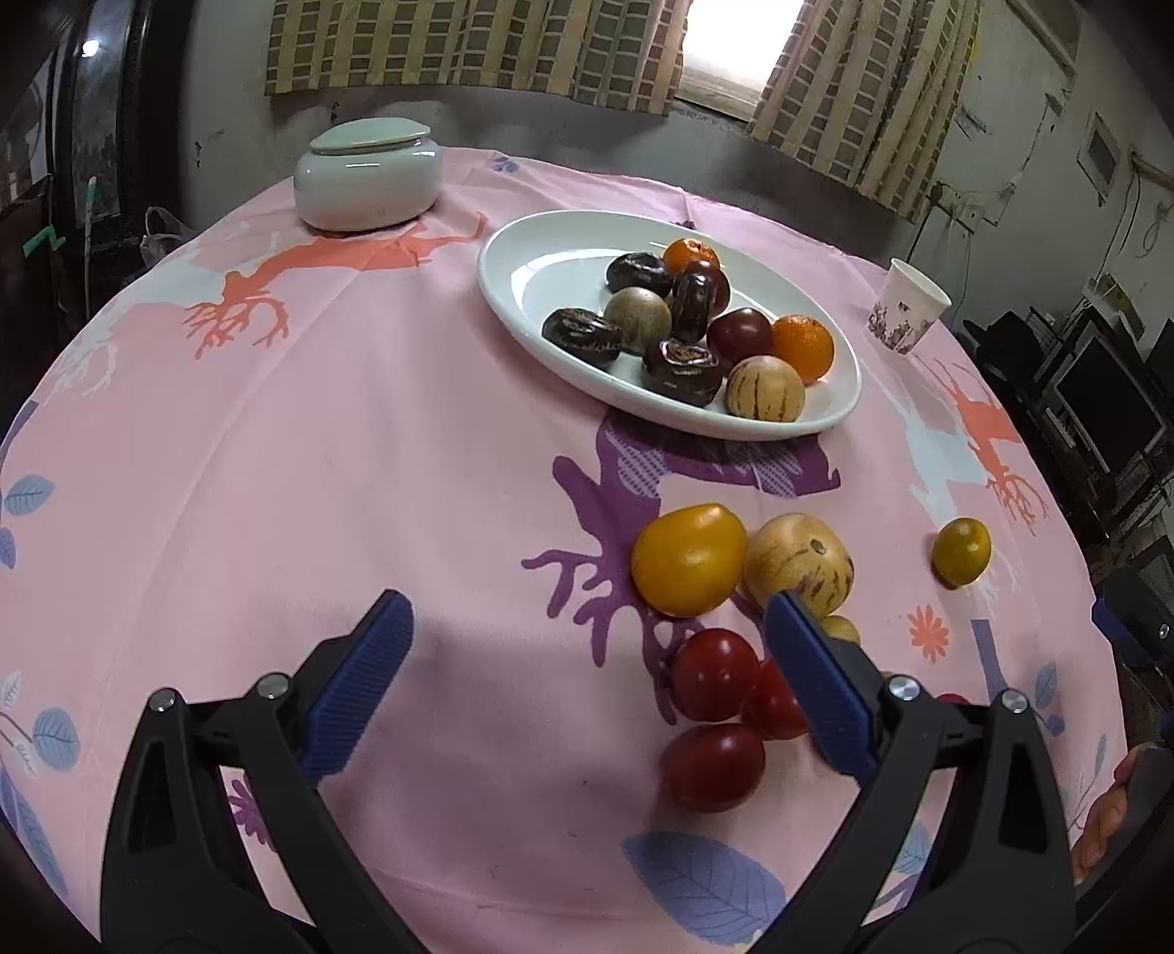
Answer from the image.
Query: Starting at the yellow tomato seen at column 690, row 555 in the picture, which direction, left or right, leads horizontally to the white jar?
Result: Left
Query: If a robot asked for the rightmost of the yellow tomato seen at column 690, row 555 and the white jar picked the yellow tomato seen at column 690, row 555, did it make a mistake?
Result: No
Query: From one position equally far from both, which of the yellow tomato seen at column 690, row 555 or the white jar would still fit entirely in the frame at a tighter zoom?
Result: The yellow tomato
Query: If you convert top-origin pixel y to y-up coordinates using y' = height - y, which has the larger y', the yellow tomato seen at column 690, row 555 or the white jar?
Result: The white jar
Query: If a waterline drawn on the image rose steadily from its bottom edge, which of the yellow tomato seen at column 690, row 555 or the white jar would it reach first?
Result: The yellow tomato
